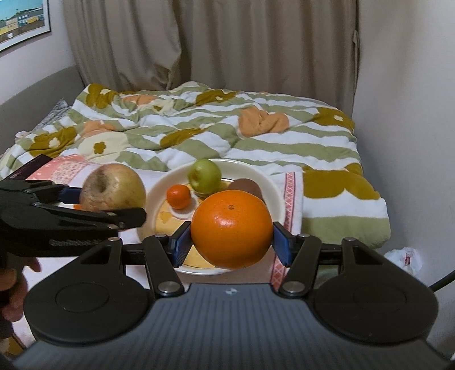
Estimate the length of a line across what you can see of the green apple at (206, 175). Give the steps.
True size ≈ 5.0 cm
Edges: (189, 183), (220, 170)
Size in pixels = sqrt((220 - 189)^2 + (183 - 170)^2) = 34 px
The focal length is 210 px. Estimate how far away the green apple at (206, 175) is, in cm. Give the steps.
Distance = focal length * true size / size in pixels = 210 * 5.0 / 34 = 30.9 cm
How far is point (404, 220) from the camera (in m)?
0.526
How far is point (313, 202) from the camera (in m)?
0.440
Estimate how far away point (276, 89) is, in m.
1.302
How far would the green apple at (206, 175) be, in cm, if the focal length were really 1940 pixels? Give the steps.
Distance = focal length * true size / size in pixels = 1940 * 5.0 / 34 = 285.3 cm
